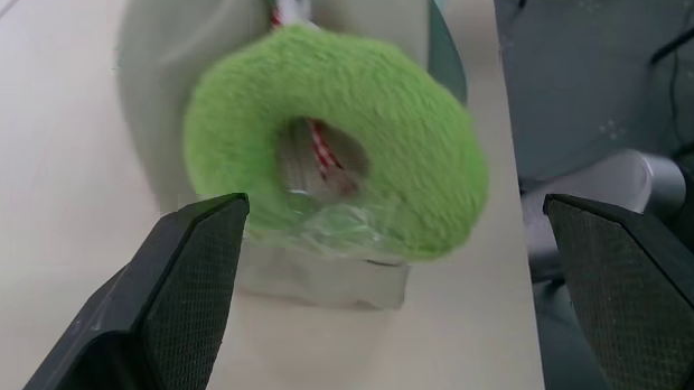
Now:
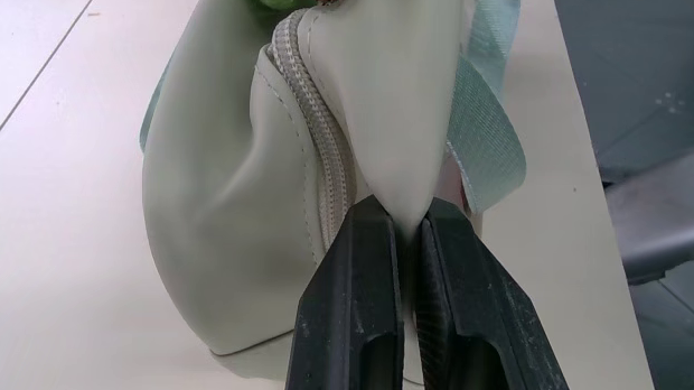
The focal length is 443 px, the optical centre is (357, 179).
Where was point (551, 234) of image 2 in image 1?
hidden
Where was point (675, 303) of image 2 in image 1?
hidden
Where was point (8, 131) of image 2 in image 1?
out of view
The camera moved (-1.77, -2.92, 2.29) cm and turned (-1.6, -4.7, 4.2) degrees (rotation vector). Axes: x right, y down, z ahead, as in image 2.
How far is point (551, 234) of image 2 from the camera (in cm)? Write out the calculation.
Match in image 1: hidden, so can't triangulate
Depth ≈ 22.3 cm
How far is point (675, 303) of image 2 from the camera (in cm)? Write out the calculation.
Match in image 1: hidden, so can't triangulate
Depth ≈ 92.6 cm
